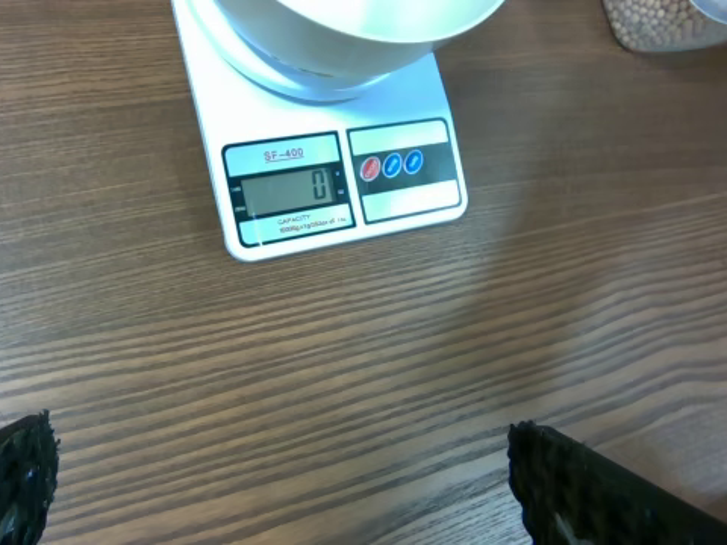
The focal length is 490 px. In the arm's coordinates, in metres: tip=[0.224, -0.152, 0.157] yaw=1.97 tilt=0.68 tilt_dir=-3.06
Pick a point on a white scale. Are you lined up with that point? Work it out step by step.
White scale: pixel (335, 173)
Where the gripper would land, going straight down: (212, 396)
Gap right in the image ≈ 0.062 m
Gap up in the image ≈ 0.121 m
Image right, in the arm's axes = (cos(yaw), sin(yaw)) = (cos(1.97), sin(1.97)) = (-0.389, 0.921)
Image up, in the arm's axes = (-sin(yaw), cos(yaw)) = (-0.921, -0.389)
Move = gap right × image right + gap up × image up = 0.062 × (-0.389, 0.921) + 0.121 × (-0.921, -0.389) = (-0.136, 0.010) m
Target = tip + move = (0.224, -0.152) + (-0.136, 0.010) = (0.088, -0.142) m
Length of the move = √((-0.136)² + 0.010²) = 0.136 m
Lined up (within 0.02 m)? 0.136 ≥ 0.02, so no
